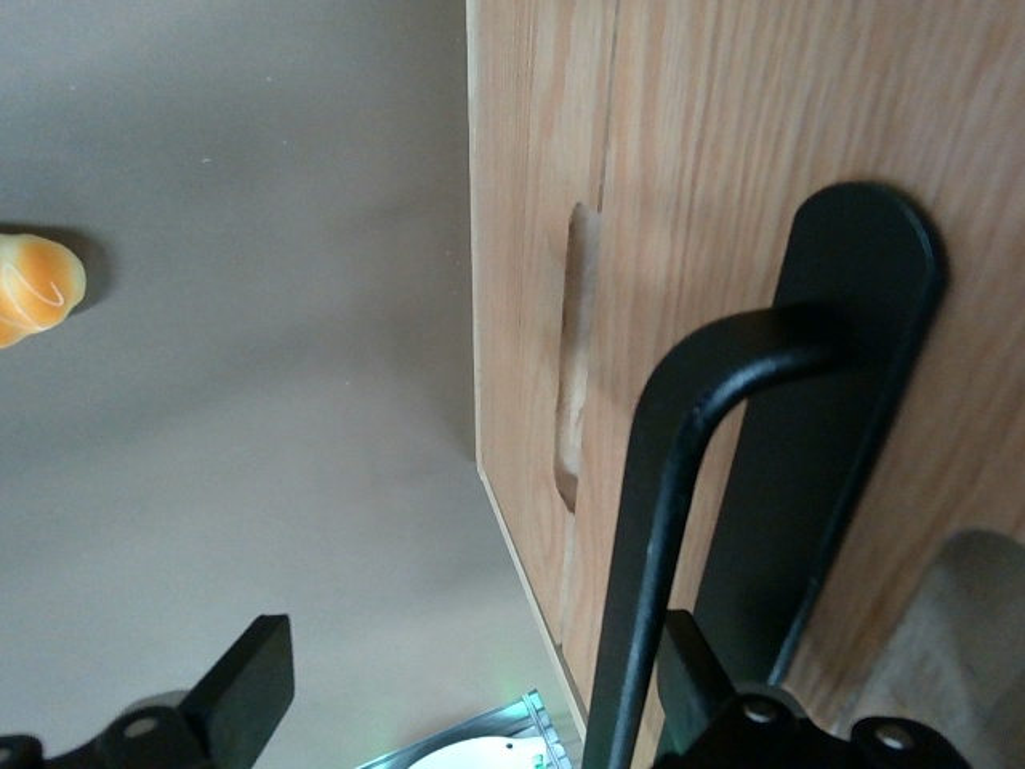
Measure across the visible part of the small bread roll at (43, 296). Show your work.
Actual span ~ 4.1 cm
Edge pixels: (43, 239), (43, 330)
Span in pixels = 330 - 239 = 91 px
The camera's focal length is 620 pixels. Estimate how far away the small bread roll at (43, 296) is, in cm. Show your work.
Depth = focal length * actual span / span in pixels = 620 * 4.1 / 91 = 27.9 cm
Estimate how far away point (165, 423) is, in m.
0.350
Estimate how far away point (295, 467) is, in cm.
39.1
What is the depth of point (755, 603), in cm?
13.3
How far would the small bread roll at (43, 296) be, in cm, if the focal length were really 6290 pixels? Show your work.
Depth = focal length * actual span / span in pixels = 6290 * 4.1 / 91 = 283.4 cm
